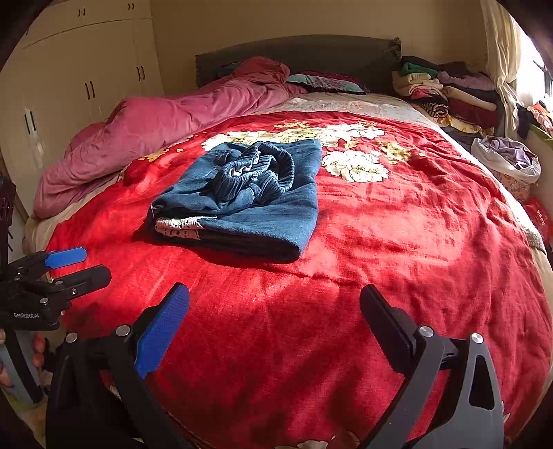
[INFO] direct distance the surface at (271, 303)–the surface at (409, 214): 7.2in
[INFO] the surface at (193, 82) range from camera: 80.2in
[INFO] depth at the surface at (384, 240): 7.4in
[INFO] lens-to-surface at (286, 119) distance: 23.6in
